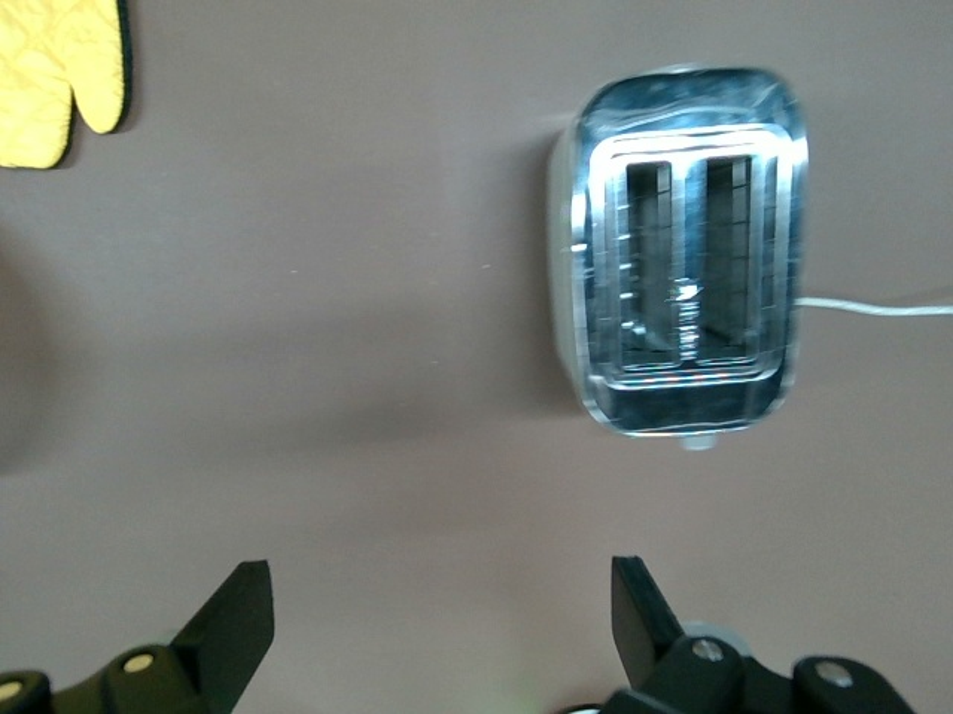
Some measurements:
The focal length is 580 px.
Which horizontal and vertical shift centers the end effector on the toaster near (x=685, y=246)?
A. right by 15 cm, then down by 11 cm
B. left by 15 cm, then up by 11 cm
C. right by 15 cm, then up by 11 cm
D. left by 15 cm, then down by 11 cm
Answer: C. right by 15 cm, then up by 11 cm
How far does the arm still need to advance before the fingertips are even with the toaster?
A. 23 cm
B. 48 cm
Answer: A. 23 cm
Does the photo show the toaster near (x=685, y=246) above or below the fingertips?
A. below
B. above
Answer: B. above
